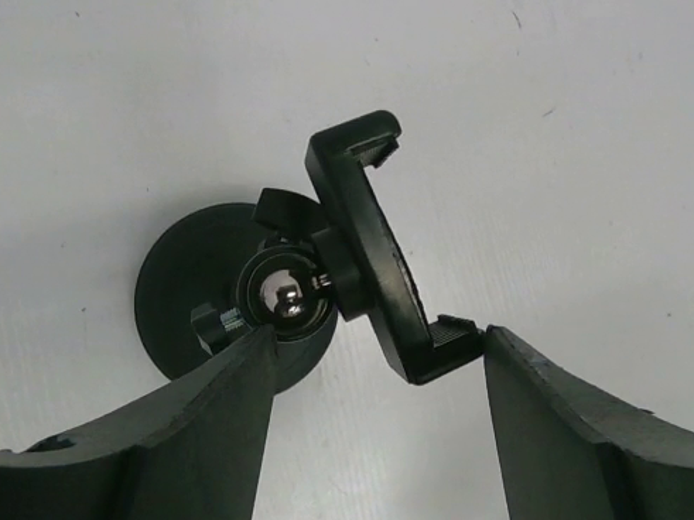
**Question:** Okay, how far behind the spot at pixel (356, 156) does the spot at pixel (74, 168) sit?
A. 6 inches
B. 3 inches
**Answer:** A

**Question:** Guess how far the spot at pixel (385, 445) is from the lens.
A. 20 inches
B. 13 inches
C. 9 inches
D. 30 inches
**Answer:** B

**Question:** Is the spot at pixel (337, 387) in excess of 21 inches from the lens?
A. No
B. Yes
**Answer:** A

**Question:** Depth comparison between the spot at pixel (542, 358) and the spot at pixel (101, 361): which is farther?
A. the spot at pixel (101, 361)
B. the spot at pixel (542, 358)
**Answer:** A

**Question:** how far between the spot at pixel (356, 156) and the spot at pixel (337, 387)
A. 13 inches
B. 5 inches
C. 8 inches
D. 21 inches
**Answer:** C

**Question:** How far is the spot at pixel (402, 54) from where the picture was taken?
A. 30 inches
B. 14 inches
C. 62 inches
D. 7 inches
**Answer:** B

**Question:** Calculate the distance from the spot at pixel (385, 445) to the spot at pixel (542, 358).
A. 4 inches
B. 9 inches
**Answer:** B

